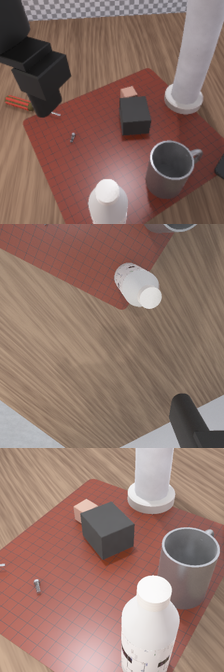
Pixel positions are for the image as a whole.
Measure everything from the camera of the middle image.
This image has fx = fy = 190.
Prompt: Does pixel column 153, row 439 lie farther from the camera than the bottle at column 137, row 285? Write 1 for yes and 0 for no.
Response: 1

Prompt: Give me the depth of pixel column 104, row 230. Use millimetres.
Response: 335

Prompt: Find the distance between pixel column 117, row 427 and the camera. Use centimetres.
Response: 59.9

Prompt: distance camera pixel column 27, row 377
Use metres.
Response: 0.468

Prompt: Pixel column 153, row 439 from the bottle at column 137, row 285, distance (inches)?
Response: 20.6

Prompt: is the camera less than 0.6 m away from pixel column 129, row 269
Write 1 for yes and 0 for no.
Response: 1

